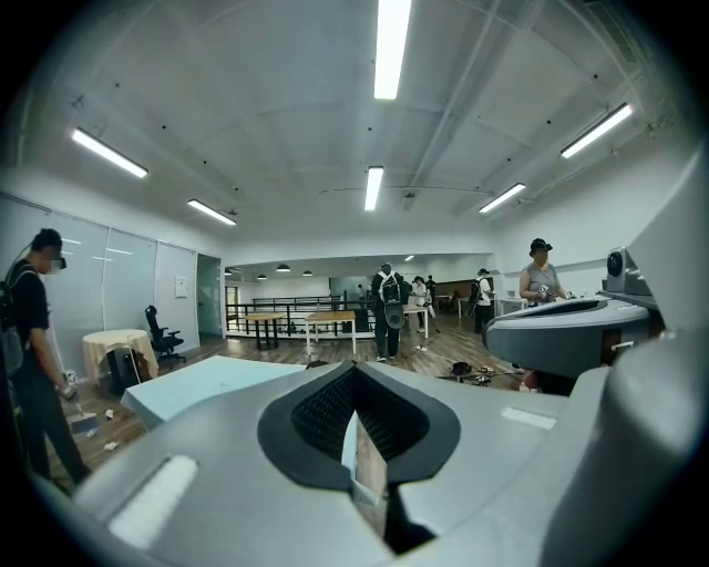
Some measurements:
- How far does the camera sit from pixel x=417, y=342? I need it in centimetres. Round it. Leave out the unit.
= 344
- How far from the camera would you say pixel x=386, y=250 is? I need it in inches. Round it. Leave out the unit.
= 166
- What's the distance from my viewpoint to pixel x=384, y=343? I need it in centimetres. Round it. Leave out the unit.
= 292
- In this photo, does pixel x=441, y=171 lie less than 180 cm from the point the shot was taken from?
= No.
